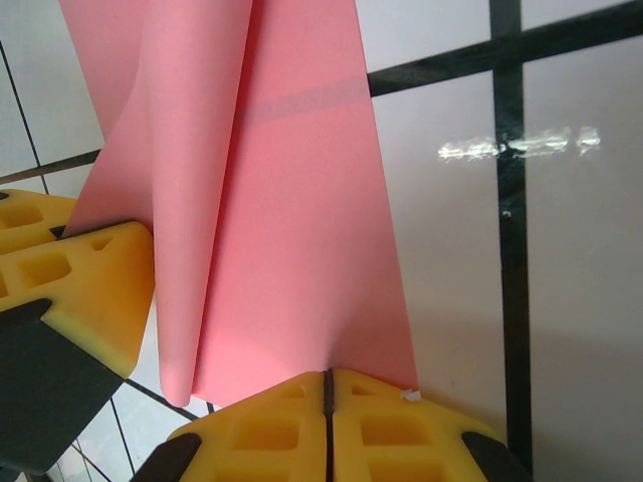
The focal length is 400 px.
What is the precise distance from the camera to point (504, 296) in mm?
63

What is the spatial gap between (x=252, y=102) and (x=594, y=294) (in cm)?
7.1

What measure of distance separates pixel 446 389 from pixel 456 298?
0.019 meters

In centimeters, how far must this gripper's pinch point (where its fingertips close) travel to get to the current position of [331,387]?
1.5

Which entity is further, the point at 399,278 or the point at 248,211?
the point at 248,211

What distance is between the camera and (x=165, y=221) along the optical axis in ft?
0.302

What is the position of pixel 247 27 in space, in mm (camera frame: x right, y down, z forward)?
(-14, -41, 74)

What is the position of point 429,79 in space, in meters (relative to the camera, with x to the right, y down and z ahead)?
(0.017, -0.025, 0.061)

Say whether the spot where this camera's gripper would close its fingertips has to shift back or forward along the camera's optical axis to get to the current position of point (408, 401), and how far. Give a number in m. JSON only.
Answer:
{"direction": "back", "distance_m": 0.020}

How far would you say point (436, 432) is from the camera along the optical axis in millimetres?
63

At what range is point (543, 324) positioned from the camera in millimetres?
60

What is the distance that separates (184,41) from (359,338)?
0.066 m

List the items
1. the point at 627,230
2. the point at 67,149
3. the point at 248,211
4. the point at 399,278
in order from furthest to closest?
the point at 67,149 > the point at 248,211 > the point at 399,278 > the point at 627,230

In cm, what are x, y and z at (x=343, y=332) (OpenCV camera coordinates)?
(0.5, 1.9, 8.7)

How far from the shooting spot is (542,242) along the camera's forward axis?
5.7 cm

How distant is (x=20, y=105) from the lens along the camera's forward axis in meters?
0.174

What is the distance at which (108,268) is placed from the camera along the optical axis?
100mm

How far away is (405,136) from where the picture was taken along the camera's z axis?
66mm

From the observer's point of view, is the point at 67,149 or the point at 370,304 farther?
the point at 67,149

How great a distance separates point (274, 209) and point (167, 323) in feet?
0.164

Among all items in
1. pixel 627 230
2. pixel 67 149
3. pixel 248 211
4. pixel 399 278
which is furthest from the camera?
pixel 67 149

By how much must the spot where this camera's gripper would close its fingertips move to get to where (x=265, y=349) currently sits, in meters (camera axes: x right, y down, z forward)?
(-0.017, -0.006, 0.013)

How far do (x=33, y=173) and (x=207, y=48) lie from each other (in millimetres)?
166

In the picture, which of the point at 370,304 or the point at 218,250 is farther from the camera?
the point at 218,250

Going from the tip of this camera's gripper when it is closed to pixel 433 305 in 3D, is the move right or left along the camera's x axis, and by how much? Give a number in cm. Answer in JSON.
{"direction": "right", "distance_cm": 1.8}

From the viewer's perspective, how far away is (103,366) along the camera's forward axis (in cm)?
10.1
